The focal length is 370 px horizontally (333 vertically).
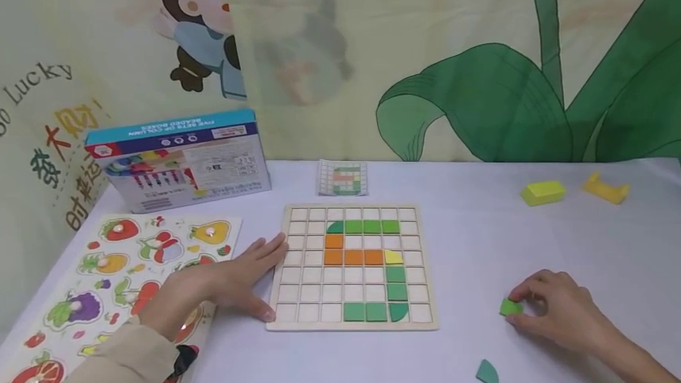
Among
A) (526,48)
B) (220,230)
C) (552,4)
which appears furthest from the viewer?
(220,230)

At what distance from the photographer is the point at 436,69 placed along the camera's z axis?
55.3cm

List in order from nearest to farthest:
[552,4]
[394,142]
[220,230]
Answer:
[552,4] < [220,230] < [394,142]

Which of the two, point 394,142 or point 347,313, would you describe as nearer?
point 347,313

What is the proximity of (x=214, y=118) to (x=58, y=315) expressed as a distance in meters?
0.345

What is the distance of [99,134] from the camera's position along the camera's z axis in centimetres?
50.9

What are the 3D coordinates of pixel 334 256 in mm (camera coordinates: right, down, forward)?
(-9, 105, 559)

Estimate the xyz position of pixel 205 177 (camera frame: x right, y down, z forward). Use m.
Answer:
(-0.212, -0.025, 0.593)

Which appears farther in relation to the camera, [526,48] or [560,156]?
[560,156]

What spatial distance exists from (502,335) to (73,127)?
2.576 ft

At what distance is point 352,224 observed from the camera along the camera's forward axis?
0.598m

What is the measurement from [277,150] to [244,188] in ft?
0.325

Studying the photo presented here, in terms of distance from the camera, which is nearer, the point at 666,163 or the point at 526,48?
the point at 526,48

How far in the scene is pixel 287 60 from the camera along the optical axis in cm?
54.1

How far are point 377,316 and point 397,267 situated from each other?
0.271ft

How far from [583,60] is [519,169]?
0.757ft

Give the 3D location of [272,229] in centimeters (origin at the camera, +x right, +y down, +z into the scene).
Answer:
(-10.6, 6.5, 59.2)

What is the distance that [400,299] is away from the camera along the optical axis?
512mm

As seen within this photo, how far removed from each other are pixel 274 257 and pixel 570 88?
537 millimetres

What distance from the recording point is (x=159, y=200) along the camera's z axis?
60.6 cm

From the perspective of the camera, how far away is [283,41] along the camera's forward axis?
51.7 centimetres

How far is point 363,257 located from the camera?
1.828 feet

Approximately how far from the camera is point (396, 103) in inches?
23.74
